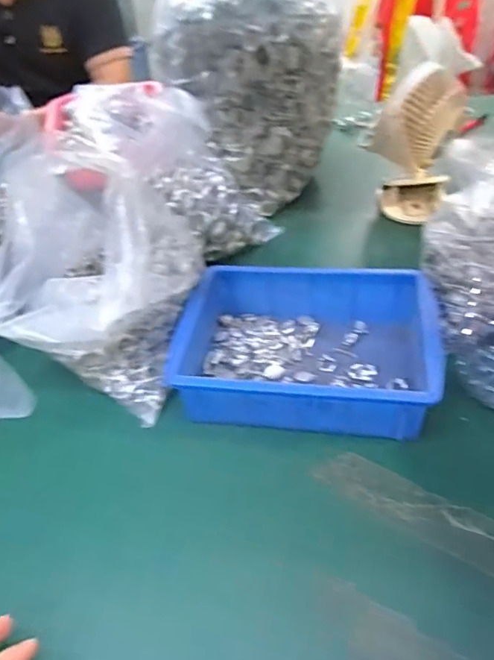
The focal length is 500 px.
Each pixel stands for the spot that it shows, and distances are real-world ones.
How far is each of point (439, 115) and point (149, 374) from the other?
49.7 centimetres

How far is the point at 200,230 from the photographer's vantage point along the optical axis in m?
0.63

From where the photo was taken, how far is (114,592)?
0.44m

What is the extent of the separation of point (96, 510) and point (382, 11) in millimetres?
2517

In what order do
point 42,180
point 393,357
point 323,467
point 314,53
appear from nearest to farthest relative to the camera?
point 323,467
point 393,357
point 42,180
point 314,53

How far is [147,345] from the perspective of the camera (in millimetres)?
523

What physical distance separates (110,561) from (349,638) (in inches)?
8.31

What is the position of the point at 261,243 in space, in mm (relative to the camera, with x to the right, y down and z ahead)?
(20, -123, 714)

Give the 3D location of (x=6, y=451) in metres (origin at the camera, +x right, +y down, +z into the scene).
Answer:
(-0.233, 0.117, 0.484)

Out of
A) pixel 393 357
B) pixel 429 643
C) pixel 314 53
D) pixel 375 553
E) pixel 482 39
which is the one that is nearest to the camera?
pixel 429 643

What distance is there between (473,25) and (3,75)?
6.637ft

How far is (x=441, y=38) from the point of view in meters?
2.02

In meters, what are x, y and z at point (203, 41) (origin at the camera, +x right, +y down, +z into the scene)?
(-0.060, -0.393, 0.682)

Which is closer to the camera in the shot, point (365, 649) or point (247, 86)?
point (365, 649)

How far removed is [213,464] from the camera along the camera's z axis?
48.5 centimetres

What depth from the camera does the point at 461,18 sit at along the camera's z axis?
2214 mm

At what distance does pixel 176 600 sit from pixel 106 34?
3.675 ft

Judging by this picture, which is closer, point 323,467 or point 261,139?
point 323,467

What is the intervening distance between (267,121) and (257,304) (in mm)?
297

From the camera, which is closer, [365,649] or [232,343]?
[365,649]

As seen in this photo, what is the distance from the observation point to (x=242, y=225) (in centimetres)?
69.0

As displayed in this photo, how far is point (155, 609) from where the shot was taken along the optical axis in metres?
0.44

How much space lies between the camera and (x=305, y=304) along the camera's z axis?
1.870ft
